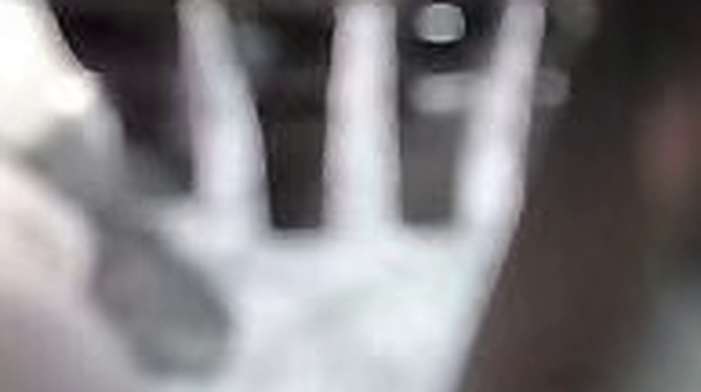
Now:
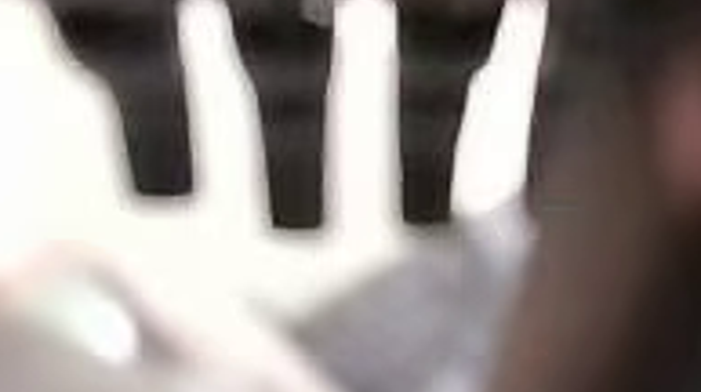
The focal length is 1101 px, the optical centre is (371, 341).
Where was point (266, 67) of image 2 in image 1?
on the gripper
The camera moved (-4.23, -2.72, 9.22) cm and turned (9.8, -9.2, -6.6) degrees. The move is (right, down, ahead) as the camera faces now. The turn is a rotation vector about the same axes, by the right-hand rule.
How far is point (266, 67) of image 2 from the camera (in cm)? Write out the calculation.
In image 1: it moves with the camera, so can't triangulate
Estimated depth ≈ 14.9 cm
